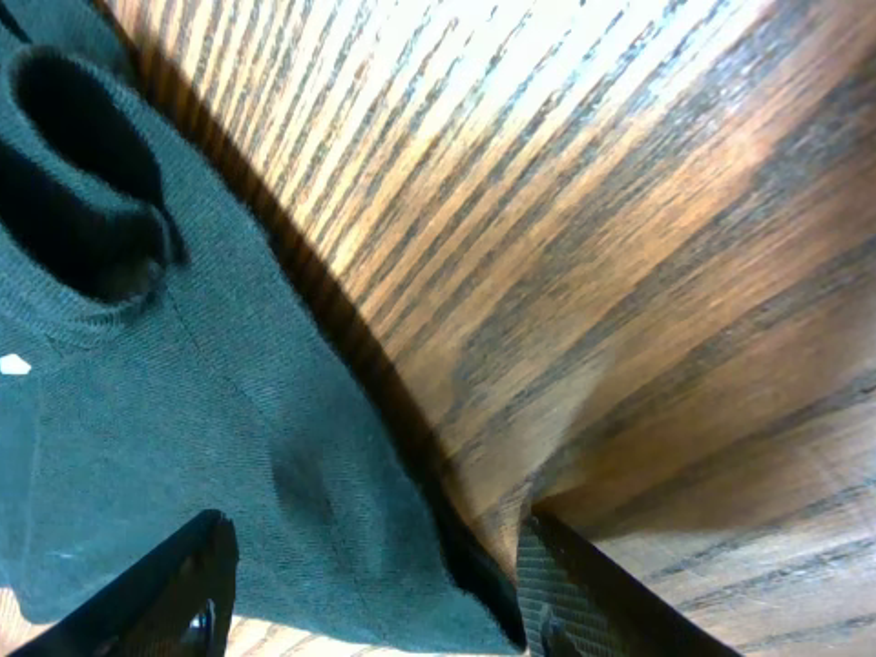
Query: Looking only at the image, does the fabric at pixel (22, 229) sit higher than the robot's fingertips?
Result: Yes.
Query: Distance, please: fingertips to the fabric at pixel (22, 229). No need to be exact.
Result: 3 in.
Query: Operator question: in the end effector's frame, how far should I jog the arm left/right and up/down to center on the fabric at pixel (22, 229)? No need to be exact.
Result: Left 2 in, up 2 in.
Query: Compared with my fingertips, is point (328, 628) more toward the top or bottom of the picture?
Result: Bottom.
